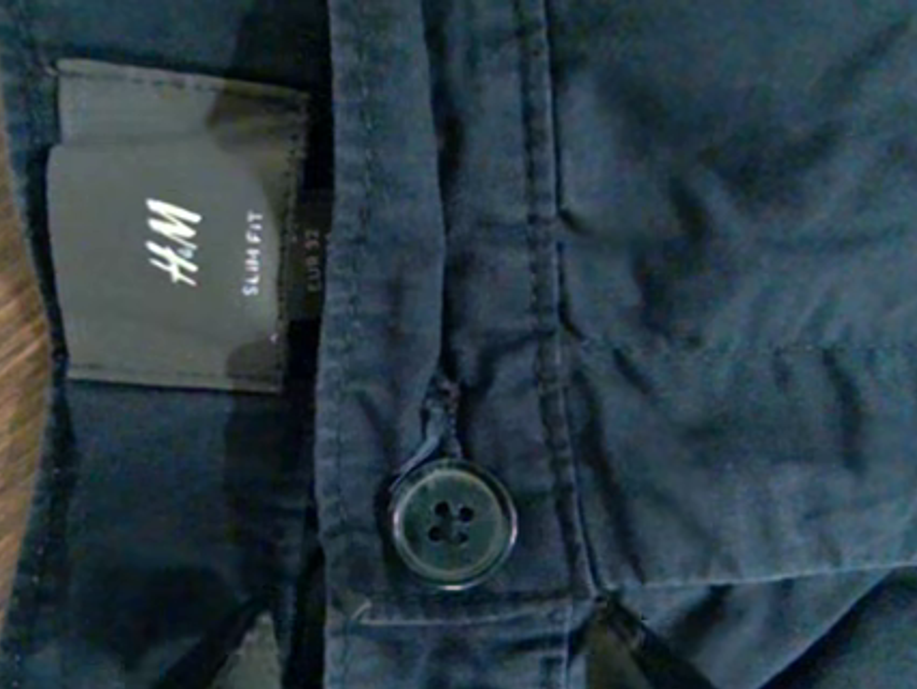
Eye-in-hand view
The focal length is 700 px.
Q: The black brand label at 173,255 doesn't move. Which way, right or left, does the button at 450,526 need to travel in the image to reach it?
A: left
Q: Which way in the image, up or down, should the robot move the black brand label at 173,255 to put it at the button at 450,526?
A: down
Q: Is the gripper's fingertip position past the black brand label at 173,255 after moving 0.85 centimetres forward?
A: no
